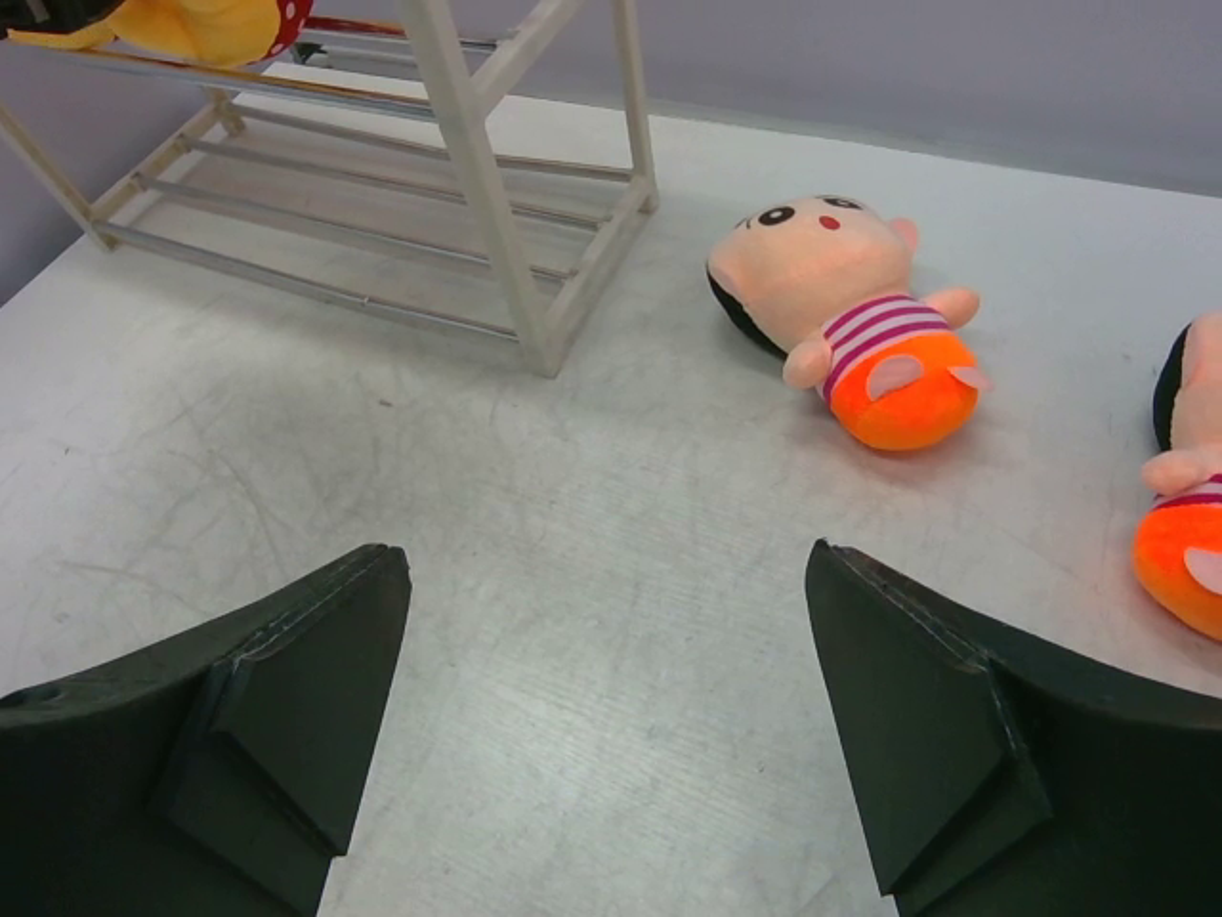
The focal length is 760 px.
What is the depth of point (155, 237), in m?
0.624
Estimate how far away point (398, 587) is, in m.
0.150
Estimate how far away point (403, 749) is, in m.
0.377
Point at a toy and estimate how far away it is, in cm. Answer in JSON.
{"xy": [808, 276], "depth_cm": 41.2}
